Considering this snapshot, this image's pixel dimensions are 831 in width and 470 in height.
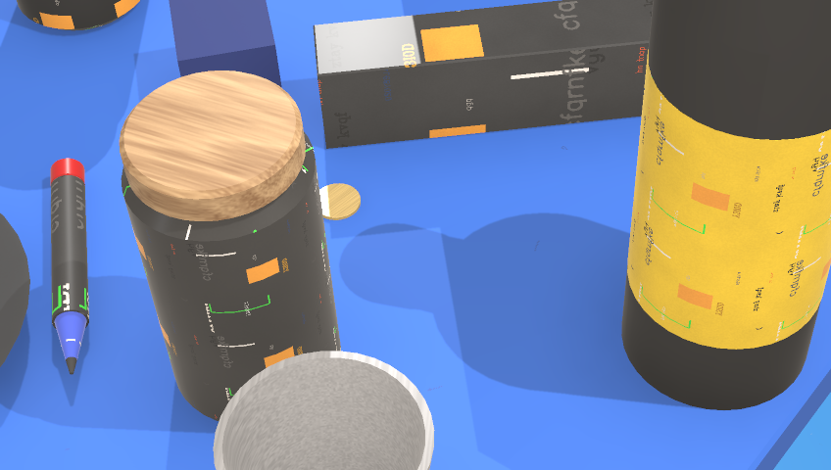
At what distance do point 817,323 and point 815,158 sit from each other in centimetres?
14.7

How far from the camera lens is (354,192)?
666mm

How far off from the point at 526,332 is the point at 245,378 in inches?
4.92

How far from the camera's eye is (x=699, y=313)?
540 millimetres

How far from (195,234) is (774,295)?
0.682 feet

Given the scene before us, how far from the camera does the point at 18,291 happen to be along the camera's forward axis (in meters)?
0.62

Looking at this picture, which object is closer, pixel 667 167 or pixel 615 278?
pixel 667 167

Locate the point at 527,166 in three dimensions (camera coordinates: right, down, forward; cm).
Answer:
(5.2, -3.1, 67.4)

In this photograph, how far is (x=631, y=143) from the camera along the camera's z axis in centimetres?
68.1

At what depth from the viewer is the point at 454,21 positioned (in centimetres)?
67.3

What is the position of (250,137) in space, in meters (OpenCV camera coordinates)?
(-0.056, -0.033, 0.500)

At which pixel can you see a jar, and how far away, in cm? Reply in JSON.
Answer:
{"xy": [228, 229], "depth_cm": 49.6}

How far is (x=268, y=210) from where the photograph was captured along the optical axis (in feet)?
1.64

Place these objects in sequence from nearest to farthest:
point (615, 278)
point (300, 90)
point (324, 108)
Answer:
point (615, 278) → point (324, 108) → point (300, 90)

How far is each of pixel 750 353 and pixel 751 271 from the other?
4.9cm

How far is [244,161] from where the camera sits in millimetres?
492

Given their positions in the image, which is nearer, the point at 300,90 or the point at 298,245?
the point at 298,245

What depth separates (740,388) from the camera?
1.866 ft

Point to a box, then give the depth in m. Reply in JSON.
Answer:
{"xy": [481, 70], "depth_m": 0.660}
